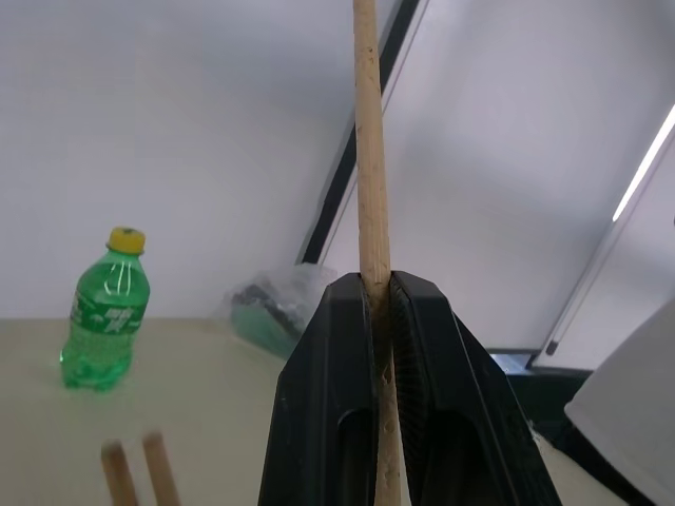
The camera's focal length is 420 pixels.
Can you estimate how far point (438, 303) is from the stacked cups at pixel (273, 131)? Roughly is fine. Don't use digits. Not in view.
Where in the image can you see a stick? (371, 190)
